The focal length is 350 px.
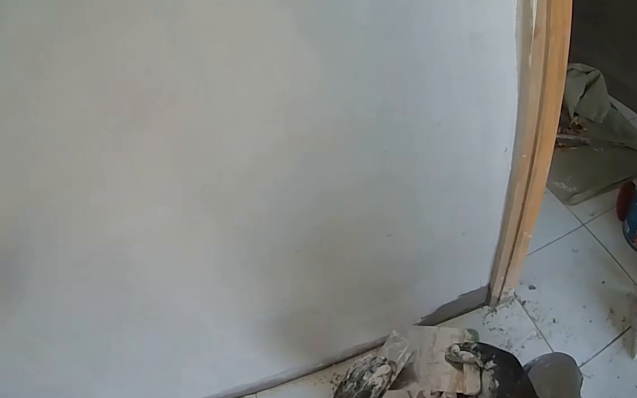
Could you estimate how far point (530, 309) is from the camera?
3.316 ft

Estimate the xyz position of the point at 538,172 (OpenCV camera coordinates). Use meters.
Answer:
(0.492, -0.065, 0.677)

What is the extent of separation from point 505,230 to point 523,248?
10.5 cm

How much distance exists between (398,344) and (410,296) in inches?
23.45

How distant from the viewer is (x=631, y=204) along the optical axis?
1001 millimetres

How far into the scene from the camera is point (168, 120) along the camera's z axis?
438 mm

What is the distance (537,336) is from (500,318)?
14.9 cm

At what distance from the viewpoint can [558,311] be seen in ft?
3.18

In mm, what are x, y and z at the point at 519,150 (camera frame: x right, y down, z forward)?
(423, -108, 653)

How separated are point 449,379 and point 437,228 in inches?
18.71

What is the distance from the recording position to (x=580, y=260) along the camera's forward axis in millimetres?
1055

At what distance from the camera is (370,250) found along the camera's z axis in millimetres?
751

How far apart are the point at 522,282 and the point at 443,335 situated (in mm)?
933

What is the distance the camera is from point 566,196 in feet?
4.14

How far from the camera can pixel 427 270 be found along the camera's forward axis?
871mm

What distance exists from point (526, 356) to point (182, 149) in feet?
3.65

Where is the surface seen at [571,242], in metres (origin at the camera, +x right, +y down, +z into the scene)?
(0.995, 0.163, 1.112)

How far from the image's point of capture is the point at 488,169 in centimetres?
69.2
